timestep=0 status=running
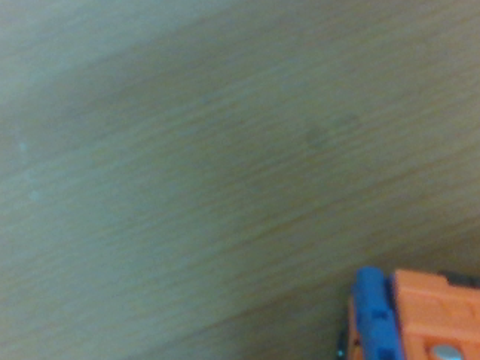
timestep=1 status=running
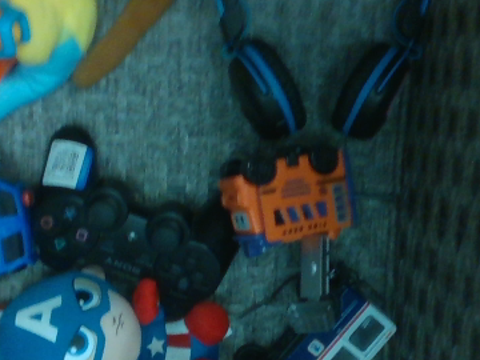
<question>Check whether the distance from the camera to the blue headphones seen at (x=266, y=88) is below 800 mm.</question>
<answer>yes</answer>
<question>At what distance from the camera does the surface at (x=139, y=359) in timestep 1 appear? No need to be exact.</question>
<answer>576 mm</answer>
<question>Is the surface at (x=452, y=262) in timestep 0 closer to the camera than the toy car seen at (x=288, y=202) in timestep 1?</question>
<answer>yes</answer>
